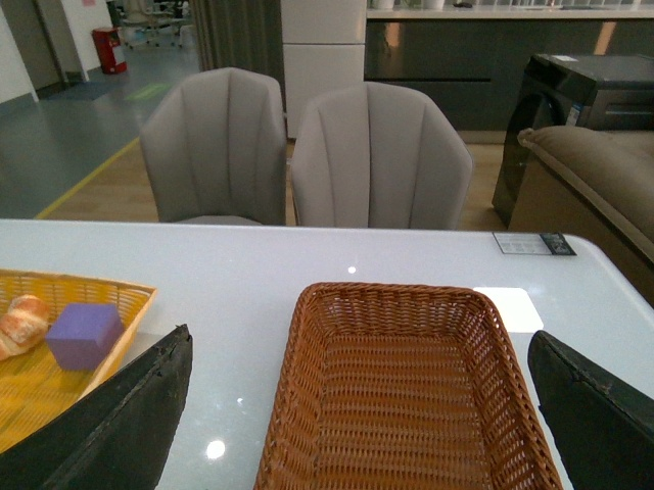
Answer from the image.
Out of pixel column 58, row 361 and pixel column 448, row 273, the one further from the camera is pixel column 448, row 273.
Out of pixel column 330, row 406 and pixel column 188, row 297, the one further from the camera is pixel column 188, row 297.
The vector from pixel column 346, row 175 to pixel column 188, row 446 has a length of 31.0 inches.
